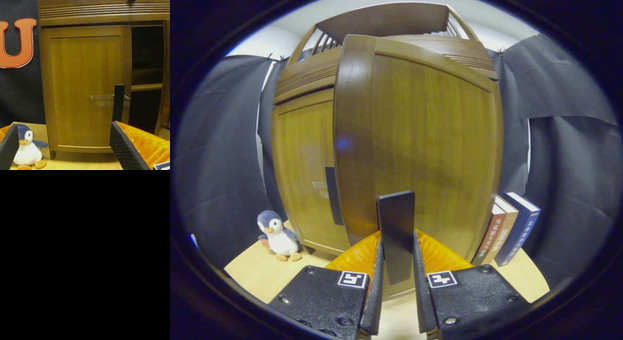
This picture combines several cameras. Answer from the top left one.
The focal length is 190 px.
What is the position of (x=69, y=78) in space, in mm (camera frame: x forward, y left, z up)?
(542, 46, 23)

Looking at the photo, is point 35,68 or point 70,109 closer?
point 70,109

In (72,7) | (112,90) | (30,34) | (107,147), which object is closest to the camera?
(72,7)

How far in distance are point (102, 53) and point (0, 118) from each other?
84.5 centimetres

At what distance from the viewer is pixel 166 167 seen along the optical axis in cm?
8.4

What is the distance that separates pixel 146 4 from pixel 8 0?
0.74 m

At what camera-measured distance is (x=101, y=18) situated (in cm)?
46.9

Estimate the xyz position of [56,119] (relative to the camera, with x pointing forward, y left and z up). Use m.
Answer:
(0.603, 0.092, -0.131)

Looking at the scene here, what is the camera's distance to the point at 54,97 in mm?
570

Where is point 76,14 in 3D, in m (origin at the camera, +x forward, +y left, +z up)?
(0.471, 0.022, 0.220)

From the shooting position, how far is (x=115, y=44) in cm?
49.6

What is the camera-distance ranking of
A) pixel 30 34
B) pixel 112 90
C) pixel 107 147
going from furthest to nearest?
pixel 30 34 → pixel 107 147 → pixel 112 90

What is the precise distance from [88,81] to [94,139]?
244mm

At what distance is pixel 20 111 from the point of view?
3.312ft

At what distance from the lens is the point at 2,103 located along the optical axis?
98.8 centimetres

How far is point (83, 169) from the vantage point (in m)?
0.64

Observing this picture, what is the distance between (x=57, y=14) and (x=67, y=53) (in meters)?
0.13

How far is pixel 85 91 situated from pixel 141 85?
0.578 feet

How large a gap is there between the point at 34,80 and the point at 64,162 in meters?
0.50

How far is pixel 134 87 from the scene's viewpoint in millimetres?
547

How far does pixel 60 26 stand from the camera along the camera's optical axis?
49.3 cm

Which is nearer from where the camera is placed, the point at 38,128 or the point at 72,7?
the point at 72,7

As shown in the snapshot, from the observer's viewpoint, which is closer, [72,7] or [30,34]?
[72,7]
